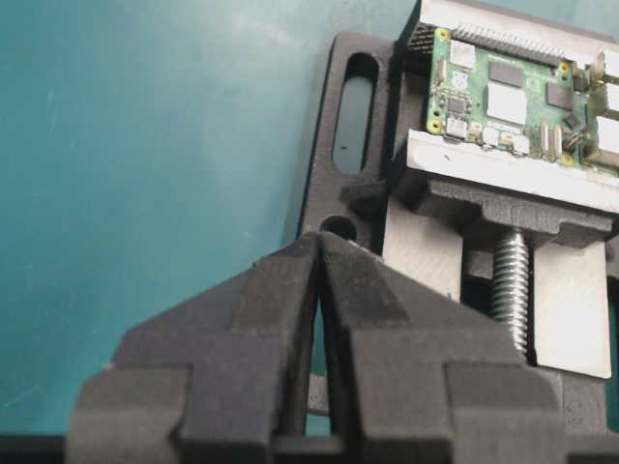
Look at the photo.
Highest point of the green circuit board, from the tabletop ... 6.1 cm
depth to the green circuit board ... 26.4 cm
